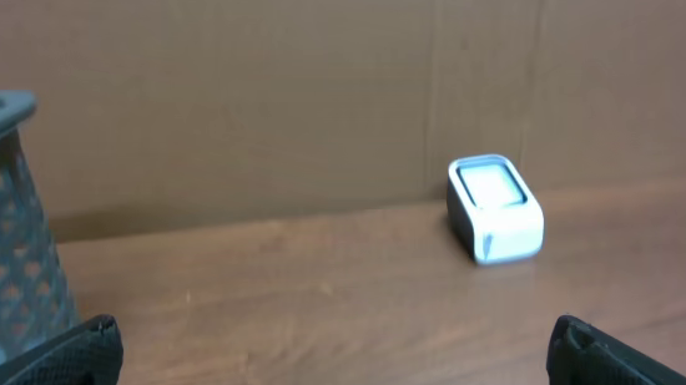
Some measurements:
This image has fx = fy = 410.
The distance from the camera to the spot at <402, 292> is 48.1 centimeters.
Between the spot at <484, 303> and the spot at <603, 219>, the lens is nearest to the spot at <484, 303>.
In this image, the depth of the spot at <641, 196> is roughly 62.4 centimeters.
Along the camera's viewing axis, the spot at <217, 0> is 49.9 centimeters out.
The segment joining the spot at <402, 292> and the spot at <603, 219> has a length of 32.4 centimeters.
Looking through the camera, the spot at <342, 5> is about 51.2 centimeters away.
